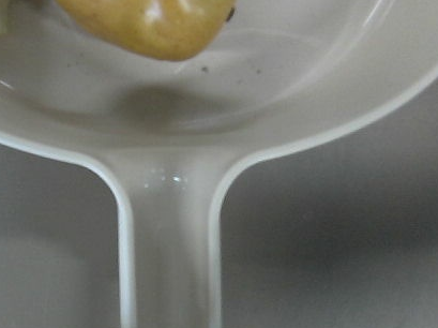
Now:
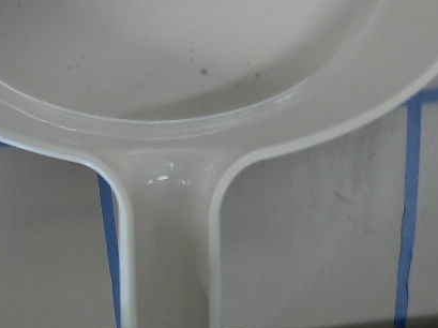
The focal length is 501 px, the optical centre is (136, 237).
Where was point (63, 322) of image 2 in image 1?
out of view
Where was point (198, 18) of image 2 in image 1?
out of view
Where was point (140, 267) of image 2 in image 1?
moved
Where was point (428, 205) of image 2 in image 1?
out of view
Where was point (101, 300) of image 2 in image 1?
out of view
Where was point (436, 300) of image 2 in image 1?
out of view
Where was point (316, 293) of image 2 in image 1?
out of view
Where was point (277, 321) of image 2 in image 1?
out of view
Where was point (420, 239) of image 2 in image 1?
out of view
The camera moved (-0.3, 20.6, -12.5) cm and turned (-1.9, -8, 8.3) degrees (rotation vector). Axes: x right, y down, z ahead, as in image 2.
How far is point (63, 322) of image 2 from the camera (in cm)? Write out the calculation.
In image 1: out of view, so can't triangulate
Depth ≈ 44.6 cm
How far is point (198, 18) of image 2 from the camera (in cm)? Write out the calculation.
In image 1: out of view, so can't triangulate
Depth ≈ 19.7 cm
